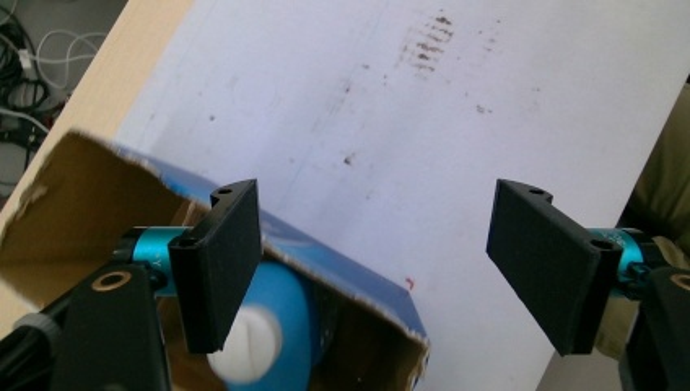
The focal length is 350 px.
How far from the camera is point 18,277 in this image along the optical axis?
8.41 inches

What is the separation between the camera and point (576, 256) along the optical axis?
0.236ft

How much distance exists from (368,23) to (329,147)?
0.141 meters

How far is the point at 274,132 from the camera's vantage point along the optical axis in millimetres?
372

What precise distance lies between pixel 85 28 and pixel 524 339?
1.510m

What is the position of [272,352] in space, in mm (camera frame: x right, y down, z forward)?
(-33, 72, 162)

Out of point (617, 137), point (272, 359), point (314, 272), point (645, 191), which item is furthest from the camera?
point (645, 191)

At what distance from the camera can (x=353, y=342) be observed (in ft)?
1.091

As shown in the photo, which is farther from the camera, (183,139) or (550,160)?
(183,139)

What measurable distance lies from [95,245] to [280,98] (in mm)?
217

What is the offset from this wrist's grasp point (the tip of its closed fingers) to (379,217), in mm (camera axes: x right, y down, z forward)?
(25, 14, 239)

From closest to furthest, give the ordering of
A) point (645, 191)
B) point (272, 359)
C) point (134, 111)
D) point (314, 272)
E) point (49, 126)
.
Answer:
point (272, 359), point (314, 272), point (134, 111), point (645, 191), point (49, 126)

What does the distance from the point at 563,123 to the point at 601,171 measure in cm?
5.9

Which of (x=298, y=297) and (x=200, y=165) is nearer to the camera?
(x=298, y=297)

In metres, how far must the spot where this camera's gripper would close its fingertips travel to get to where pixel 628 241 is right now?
0.064

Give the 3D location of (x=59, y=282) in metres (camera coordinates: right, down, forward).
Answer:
(-0.189, 0.058, 0.232)

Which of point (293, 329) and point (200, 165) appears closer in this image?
point (293, 329)

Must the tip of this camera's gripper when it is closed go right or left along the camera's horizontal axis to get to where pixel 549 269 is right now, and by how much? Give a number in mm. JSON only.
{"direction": "right", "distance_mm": 37}

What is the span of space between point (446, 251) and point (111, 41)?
45.6 cm

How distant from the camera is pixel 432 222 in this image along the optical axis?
348 mm

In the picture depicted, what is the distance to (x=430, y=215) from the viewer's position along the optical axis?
1.144ft

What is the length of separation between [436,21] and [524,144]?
0.157 metres

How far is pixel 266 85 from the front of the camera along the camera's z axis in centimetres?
37.9

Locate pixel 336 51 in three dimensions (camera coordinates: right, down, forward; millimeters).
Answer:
(-10, -154, 377)

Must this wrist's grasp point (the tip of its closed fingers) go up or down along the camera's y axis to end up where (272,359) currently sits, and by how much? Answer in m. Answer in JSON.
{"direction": "down", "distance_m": 0.068}

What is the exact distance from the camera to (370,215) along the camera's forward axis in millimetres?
354

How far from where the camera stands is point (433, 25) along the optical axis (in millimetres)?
371
